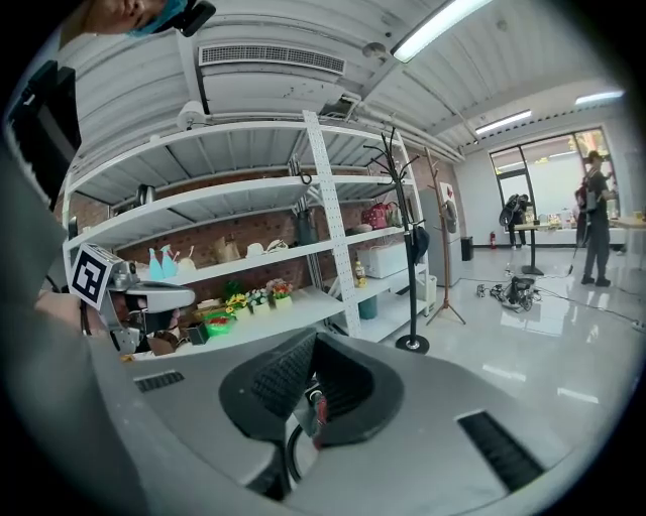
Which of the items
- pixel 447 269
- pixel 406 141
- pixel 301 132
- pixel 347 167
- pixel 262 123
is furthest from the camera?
pixel 406 141

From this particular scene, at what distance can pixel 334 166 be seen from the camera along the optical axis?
1.559m

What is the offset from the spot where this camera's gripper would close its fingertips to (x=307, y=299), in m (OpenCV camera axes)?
(-0.094, 0.275, 1.060)

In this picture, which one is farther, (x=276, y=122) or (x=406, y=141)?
(x=406, y=141)

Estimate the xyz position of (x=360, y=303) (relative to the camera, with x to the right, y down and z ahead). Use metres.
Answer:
(0.380, 0.431, 1.370)

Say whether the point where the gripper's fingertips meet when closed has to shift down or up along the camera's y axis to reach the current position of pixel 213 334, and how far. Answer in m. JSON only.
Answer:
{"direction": "down", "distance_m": 0.414}

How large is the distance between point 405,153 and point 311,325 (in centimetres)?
198.4

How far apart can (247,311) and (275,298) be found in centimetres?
22.3

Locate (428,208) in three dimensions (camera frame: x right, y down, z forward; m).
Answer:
(1.515, -0.701, 1.820)

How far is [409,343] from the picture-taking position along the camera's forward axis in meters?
1.125

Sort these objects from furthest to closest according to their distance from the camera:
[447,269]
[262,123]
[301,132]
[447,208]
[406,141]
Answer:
[406,141] > [447,269] > [447,208] > [301,132] > [262,123]

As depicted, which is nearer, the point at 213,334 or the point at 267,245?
the point at 213,334

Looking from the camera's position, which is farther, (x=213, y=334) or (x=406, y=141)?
(x=406, y=141)

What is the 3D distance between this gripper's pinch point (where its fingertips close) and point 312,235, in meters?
0.837

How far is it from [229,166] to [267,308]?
1.250 metres

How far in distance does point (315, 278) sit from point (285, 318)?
65.2 cm

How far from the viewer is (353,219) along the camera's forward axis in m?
1.745

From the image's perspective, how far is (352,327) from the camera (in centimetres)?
101.9

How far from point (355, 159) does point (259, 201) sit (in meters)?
1.168

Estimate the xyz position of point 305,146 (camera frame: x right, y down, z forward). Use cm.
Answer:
(-12.6, -94.5, 112.0)

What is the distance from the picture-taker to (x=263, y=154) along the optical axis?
1089 millimetres

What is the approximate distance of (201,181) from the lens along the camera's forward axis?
3.649ft

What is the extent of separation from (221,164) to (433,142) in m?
3.489

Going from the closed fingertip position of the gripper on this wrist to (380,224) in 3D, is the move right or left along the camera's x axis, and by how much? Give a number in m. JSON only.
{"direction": "right", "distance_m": 0.519}

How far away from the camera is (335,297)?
123.7cm

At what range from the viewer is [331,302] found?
103.0 centimetres

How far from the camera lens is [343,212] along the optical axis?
5.530 ft
